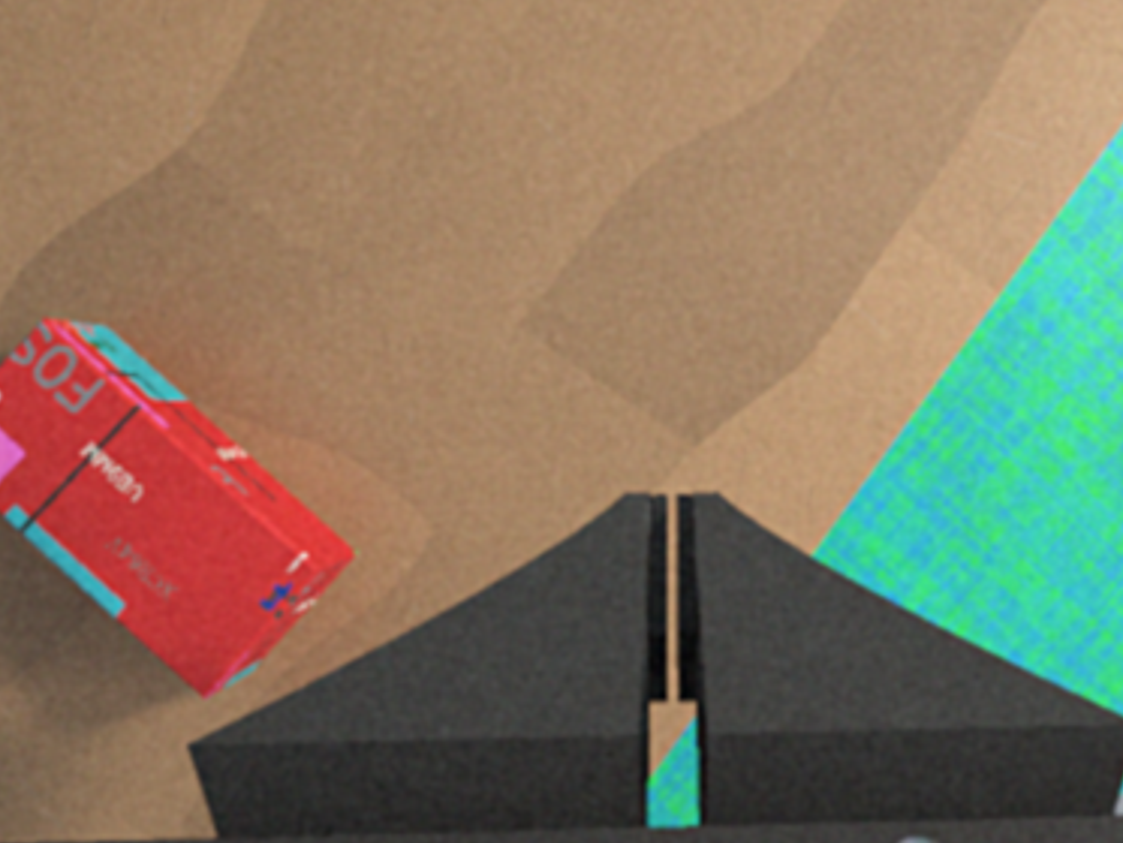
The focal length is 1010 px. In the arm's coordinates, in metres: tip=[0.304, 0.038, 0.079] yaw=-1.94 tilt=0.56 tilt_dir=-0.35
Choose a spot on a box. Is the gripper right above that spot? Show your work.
Box: at (143, 501)
Where the gripper would land: (675, 482)
Error right in the picture ≈ -0.091 m
Error up in the picture ≈ -0.001 m
Picture right, in the arm's axes = (cos(yaw), sin(yaw)) = (cos(-1.94), sin(-1.94)) = (-0.361, -0.933)
Picture up, in the arm's axes = (-sin(yaw), cos(yaw)) = (0.933, -0.361)
Move = error right × picture right + error up × picture up = -0.091 × (-0.361, -0.933) + (-0.001) × (0.933, -0.361) = (0.032, 0.085) m
New position = tip + move = (0.304, 0.038) + (0.032, 0.085) = (0.336, 0.123) m
Distance to move = √(0.032² + 0.085²) = 0.091 m
Lined up (within 0.02 m)? 0.091 ≥ 0.02, so no
